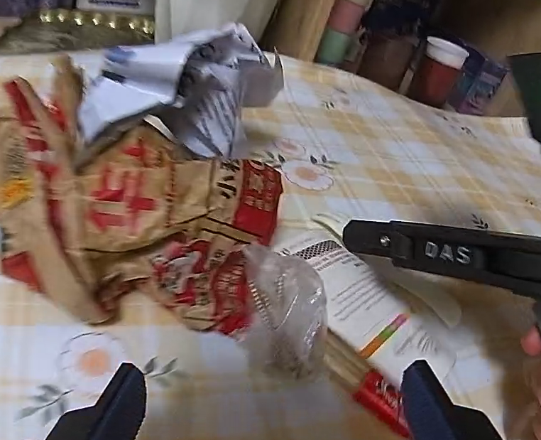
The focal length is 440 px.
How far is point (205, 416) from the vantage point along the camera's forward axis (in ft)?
0.520

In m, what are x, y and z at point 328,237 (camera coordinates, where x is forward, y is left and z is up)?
(0.269, -0.036, -0.010)

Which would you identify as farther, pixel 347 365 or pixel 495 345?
pixel 495 345

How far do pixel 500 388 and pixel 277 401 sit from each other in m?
0.136

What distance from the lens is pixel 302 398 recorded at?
178 millimetres

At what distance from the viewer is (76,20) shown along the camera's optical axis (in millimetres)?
556

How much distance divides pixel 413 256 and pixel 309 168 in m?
0.167

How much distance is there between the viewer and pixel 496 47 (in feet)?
2.236

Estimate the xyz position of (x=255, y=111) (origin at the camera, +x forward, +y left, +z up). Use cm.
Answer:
(38.2, 1.3, 9.6)

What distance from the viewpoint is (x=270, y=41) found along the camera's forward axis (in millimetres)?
527

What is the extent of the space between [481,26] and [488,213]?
21.30 inches

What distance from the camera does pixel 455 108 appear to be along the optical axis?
702 millimetres

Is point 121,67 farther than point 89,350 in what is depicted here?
Yes

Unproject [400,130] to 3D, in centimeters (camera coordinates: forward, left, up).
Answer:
(44.9, -13.8, 9.7)

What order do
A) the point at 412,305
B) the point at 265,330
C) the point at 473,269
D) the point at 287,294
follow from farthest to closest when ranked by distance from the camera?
1. the point at 412,305
2. the point at 265,330
3. the point at 287,294
4. the point at 473,269

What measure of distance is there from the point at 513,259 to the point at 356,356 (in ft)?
0.276

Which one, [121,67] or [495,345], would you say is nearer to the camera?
[121,67]

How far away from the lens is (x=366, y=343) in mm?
195

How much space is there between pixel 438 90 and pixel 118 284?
0.568m

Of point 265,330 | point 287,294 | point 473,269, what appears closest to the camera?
point 473,269

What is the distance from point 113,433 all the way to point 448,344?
0.198 m

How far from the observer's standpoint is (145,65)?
0.638 ft

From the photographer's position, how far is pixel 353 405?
7.14 inches
